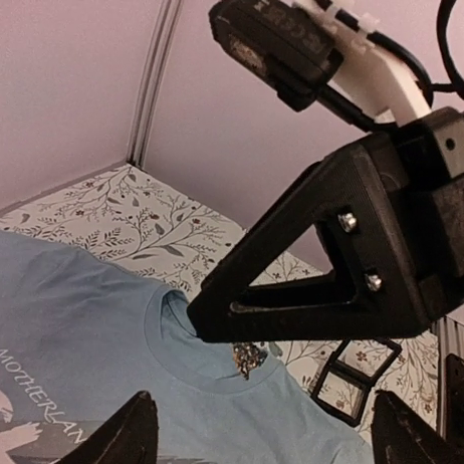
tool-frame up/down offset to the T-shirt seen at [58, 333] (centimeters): down 14.7
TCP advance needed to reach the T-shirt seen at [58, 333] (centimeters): 18.0
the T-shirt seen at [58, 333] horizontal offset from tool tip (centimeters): left 22.6
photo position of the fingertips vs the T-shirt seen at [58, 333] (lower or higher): lower
